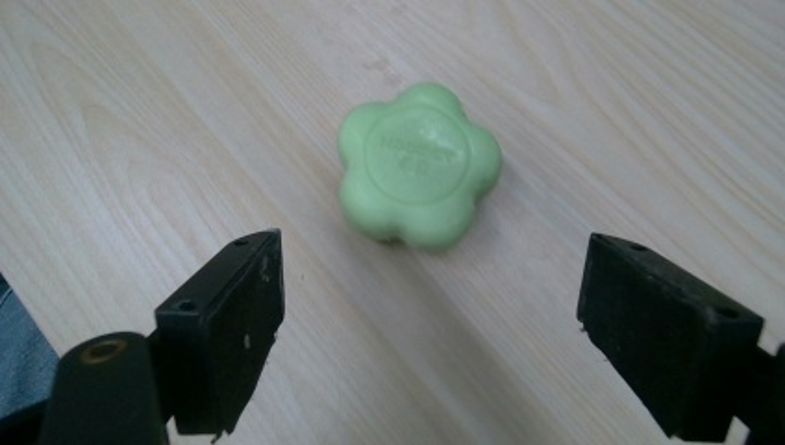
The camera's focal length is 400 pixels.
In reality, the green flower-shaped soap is 5.6 cm wide.
